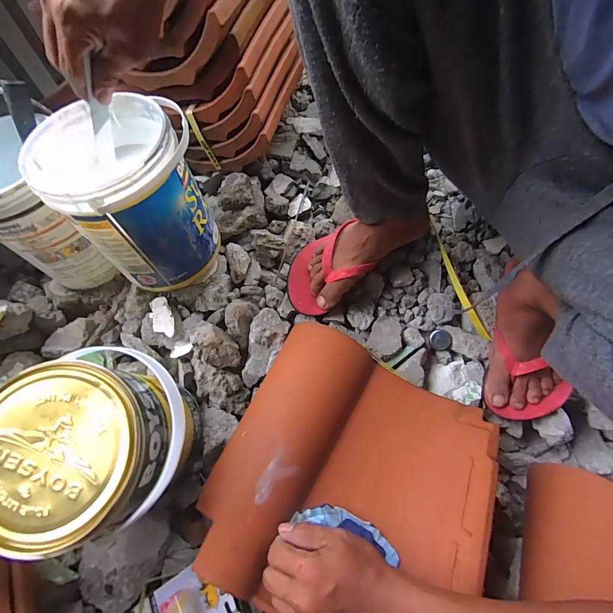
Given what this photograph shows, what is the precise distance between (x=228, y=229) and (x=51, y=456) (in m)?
0.39

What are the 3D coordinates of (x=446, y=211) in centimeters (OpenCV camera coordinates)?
(25.2, -17.0, 61.2)

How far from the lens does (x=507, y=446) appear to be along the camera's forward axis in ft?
1.84

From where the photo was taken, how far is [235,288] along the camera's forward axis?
1.860 feet

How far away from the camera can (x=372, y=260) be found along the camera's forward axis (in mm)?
519

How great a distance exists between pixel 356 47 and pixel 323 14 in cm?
3.4

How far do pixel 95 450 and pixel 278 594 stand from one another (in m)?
0.22

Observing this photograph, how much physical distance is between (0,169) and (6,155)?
0.89 inches

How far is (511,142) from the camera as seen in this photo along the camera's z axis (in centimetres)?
31.8

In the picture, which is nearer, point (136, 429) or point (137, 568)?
point (136, 429)

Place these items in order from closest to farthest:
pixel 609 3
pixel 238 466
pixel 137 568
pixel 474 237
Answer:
pixel 609 3
pixel 238 466
pixel 137 568
pixel 474 237

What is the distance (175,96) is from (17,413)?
47.1cm

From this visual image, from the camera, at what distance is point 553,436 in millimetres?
502

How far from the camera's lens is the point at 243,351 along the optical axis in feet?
1.83

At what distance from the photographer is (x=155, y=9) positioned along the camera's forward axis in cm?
30.5

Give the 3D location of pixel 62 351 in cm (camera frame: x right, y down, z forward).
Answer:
(-40.9, 7.6, 57.2)

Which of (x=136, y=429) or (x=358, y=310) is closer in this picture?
(x=136, y=429)

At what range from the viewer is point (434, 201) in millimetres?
615

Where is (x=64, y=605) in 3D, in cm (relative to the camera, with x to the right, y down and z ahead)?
(-28.5, 35.2, 40.2)

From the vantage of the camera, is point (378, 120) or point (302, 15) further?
point (378, 120)

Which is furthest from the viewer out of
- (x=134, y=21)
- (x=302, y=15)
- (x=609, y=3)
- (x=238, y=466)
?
(x=238, y=466)

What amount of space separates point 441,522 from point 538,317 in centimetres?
31.1

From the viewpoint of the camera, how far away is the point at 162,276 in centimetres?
49.6
